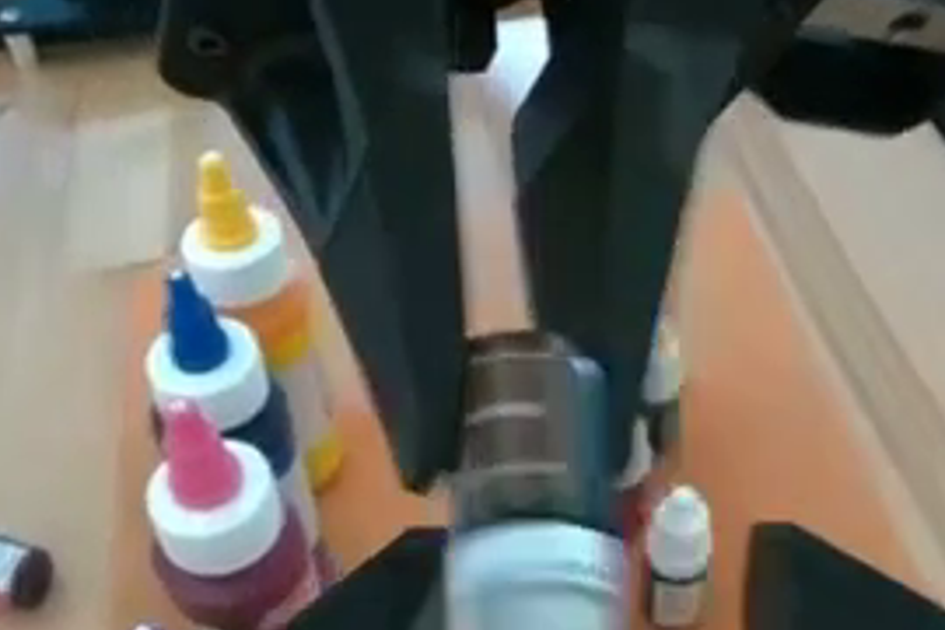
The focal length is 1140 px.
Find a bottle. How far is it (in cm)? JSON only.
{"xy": [232, 561], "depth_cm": 24.1}
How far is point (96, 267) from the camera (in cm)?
45.3
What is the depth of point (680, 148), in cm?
14.3
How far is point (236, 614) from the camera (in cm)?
24.9
